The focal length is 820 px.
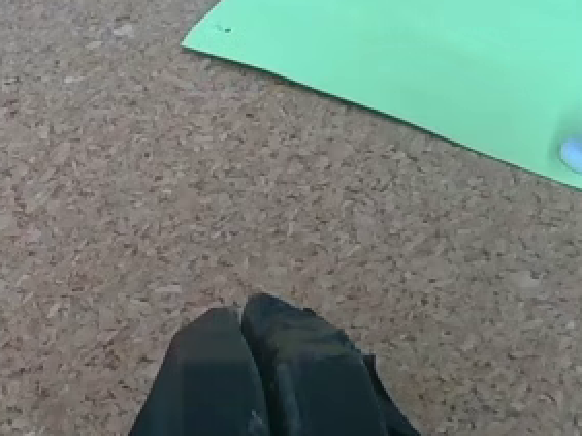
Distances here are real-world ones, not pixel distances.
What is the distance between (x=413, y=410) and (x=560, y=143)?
57 mm

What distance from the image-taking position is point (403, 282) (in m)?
0.12

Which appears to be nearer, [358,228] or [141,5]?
[358,228]

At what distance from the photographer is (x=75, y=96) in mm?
139

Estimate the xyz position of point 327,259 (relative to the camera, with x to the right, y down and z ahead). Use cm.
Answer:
(0.5, 0.6, 11.8)

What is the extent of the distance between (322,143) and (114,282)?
43 mm

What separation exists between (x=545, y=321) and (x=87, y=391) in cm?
6.1

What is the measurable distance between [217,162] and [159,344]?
0.117ft

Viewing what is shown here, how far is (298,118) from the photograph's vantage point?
138 mm

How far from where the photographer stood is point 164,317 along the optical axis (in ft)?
0.36

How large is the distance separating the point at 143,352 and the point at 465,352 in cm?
4.2

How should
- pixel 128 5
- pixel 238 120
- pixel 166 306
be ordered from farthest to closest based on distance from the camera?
pixel 128 5
pixel 238 120
pixel 166 306

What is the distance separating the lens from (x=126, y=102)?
0.454ft

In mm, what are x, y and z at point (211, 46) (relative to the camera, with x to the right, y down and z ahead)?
(-15, -31, 150)

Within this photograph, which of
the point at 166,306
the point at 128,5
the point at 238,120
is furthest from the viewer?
the point at 128,5

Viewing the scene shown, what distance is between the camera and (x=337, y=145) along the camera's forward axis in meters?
0.13

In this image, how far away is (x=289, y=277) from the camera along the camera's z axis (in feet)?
0.38

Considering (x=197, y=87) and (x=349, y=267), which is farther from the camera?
(x=197, y=87)

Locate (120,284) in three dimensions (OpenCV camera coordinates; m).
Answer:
(-0.024, 0.009, 0.112)

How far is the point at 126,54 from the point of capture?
0.15 meters

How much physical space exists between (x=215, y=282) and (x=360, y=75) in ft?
0.17

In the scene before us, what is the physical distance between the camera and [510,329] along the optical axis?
112 millimetres

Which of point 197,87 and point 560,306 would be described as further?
point 197,87
